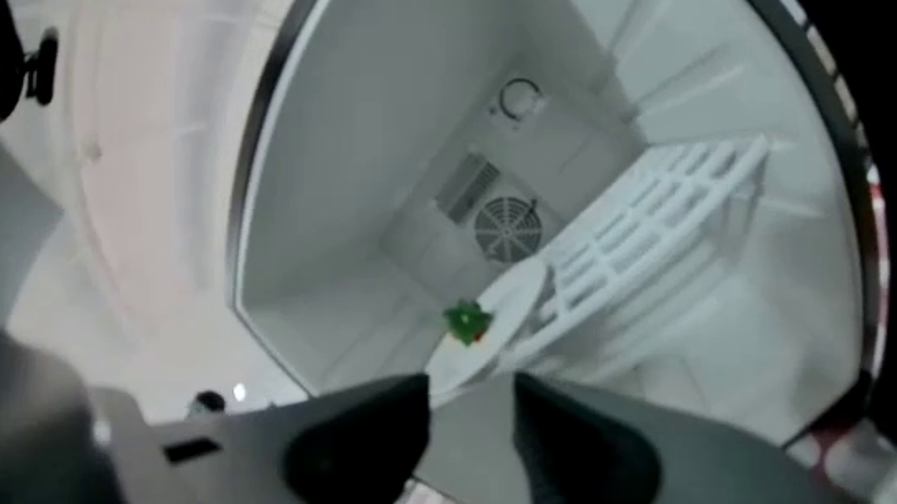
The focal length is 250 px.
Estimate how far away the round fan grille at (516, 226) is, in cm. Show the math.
Actual size ≈ 7.9 cm
Edge pixels: (476, 239), (539, 219)
Apparent size = √((539 - 476)² + (239 - 219)²) = 66 px
Distance = focal length · actual size / apparent size = 250 · 7.9 / 66 = 29.9 cm
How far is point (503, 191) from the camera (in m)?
0.28
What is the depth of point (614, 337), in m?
0.31
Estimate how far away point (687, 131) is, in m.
0.12
